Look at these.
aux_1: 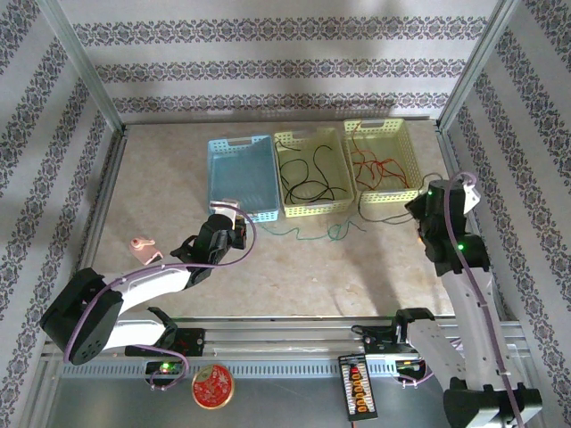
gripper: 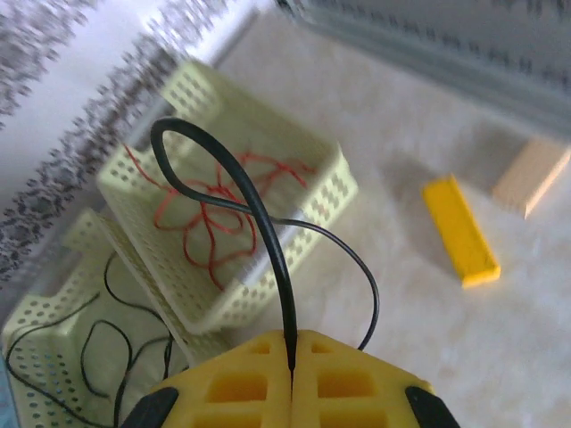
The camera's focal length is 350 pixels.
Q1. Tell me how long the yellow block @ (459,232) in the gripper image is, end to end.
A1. 0.096m.

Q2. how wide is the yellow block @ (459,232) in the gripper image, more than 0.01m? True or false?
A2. True.

